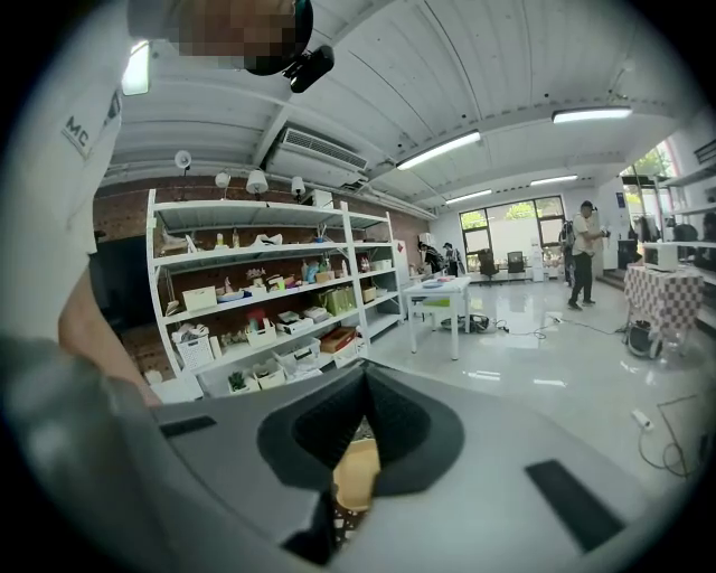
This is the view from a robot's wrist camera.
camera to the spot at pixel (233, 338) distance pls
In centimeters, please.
Roughly 135.2 cm.

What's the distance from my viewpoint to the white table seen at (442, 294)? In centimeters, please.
Roughly 162.0 cm.

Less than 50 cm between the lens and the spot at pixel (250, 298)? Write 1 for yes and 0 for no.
0

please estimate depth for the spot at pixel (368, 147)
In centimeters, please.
Roughly 218.6 cm.

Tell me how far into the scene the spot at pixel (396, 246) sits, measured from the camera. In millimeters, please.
Roughly 3039 mm.

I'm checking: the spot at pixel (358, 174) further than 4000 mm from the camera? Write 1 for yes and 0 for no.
0

